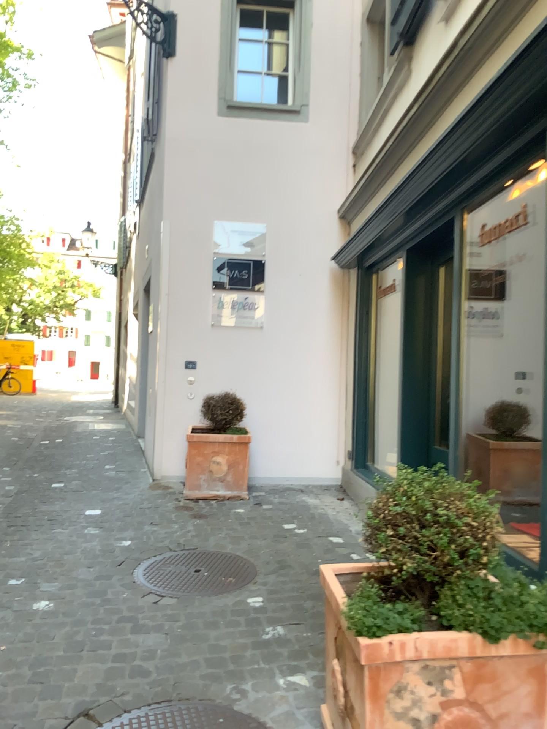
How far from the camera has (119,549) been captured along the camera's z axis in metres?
3.80

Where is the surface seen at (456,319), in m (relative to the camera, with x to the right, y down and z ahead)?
(0.99, -0.24, 3.31)

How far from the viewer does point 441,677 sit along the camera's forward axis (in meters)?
1.63

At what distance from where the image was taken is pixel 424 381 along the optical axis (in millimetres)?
4289

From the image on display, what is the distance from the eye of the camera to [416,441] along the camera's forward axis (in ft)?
14.3

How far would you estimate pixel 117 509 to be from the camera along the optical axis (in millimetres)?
4637

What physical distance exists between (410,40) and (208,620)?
3775 mm

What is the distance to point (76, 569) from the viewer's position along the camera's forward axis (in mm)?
3453

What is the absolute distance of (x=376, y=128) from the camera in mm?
4766

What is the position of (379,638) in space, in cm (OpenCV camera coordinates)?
(28, 73, 161)

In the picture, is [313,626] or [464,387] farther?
[464,387]

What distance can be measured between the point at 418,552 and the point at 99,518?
318 cm

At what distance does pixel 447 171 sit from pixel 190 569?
8.47 ft

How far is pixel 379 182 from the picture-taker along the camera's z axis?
4.59 metres

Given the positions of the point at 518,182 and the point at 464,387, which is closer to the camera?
the point at 518,182

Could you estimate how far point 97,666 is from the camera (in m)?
2.46

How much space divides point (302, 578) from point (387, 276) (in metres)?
2.54

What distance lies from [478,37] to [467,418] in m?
1.90

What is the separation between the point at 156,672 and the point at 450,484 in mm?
1446

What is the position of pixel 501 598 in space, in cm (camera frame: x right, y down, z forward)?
(62, 65, 167)
